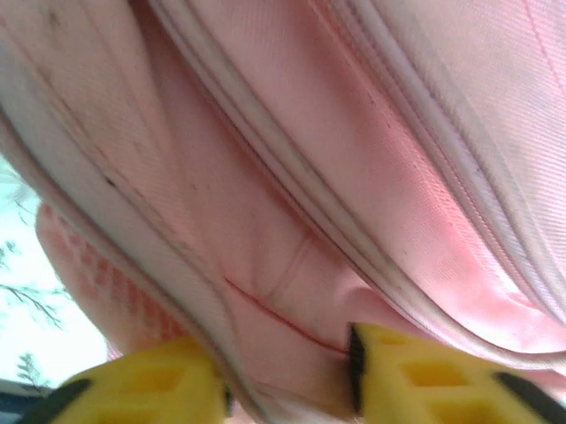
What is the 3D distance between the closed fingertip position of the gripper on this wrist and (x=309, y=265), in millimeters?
23

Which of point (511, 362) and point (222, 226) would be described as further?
point (511, 362)

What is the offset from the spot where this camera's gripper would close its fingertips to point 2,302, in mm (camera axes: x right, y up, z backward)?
(-95, 5, -18)

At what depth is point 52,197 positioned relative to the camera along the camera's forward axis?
6.6 centimetres

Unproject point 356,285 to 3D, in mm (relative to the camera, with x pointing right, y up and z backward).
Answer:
(23, -24, -111)

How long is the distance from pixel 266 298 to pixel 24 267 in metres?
0.081

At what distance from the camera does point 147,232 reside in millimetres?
68

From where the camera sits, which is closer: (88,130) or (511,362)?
(88,130)

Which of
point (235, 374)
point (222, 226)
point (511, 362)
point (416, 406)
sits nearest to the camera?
point (416, 406)

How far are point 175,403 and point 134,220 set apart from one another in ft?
0.111

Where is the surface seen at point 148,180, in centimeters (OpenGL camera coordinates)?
(-2.8, 0.6, -7.0)

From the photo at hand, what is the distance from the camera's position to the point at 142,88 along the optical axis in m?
0.076

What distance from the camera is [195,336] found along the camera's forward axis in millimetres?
75

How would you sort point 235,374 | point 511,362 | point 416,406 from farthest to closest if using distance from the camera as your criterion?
point 511,362 > point 235,374 > point 416,406

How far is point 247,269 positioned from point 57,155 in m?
0.056

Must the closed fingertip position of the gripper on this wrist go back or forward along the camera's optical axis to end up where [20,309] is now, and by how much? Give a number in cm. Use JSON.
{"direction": "forward", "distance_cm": 2.0}

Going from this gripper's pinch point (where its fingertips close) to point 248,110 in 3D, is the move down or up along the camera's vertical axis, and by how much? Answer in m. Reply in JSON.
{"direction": "up", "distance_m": 0.060}

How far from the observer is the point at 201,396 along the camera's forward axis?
0.064m

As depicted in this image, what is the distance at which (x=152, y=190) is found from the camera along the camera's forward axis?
2.74 inches

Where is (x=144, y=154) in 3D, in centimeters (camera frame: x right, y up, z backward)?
(-2.9, 1.2, -7.1)

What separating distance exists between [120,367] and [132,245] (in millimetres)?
24

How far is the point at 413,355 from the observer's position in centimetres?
7.1

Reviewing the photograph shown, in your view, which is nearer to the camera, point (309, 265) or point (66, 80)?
point (66, 80)

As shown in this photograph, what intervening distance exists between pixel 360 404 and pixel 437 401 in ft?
0.098

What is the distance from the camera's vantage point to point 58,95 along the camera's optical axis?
0.061 meters

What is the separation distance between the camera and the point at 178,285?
0.232 ft
